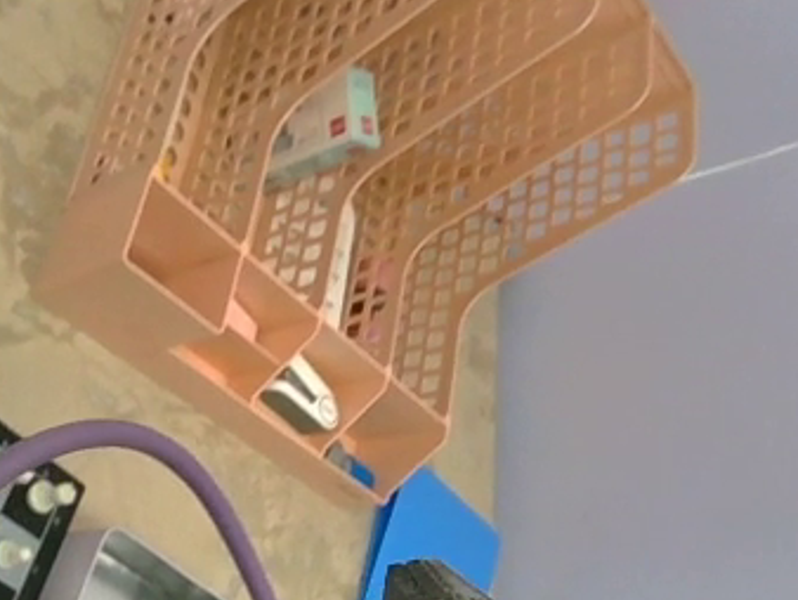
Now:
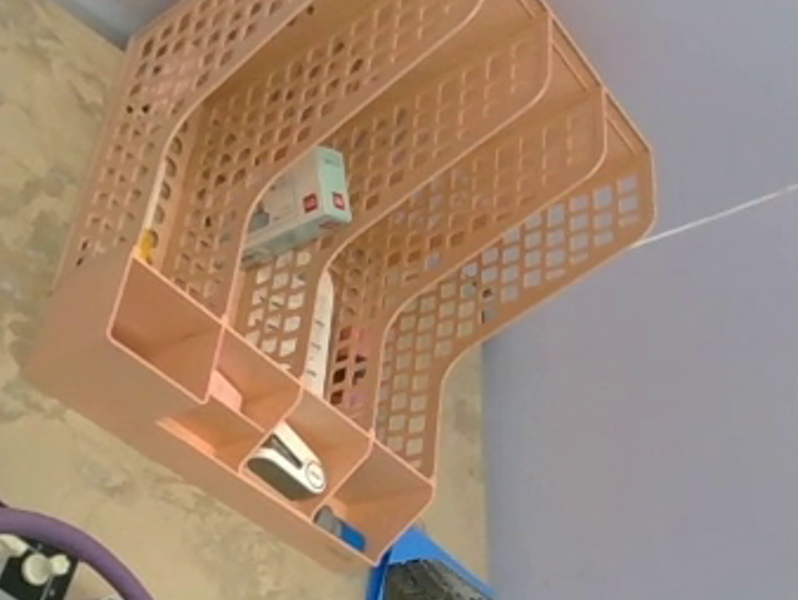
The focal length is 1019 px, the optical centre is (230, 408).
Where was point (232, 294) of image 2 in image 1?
[252, 219]
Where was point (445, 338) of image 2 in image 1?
[466, 274]
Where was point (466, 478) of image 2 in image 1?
[477, 418]
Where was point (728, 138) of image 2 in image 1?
[774, 77]
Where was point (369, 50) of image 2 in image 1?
out of view
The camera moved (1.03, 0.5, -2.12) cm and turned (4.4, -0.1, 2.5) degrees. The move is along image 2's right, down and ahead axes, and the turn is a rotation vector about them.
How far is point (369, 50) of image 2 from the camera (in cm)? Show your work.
Same point in image 1: out of view, so can't triangulate
Depth ≈ 70.2 cm
